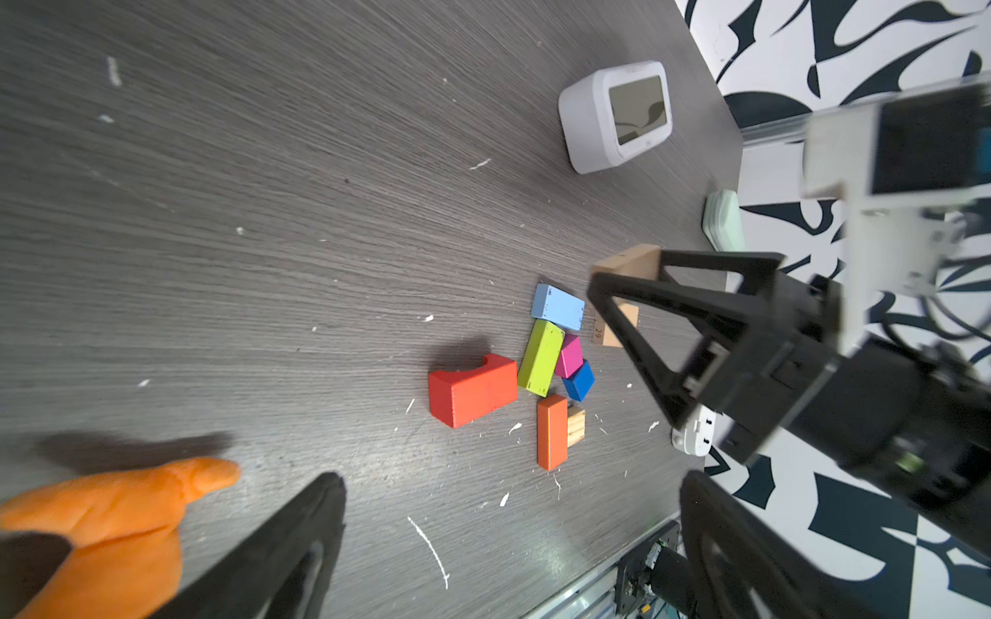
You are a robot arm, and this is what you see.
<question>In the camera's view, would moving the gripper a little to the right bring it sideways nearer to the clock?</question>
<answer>Yes.</answer>
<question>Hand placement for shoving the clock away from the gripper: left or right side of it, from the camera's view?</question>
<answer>Left.</answer>
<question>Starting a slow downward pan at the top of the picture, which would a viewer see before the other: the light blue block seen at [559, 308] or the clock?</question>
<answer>The clock.</answer>
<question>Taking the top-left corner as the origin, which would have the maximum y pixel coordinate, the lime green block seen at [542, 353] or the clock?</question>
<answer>The lime green block.</answer>
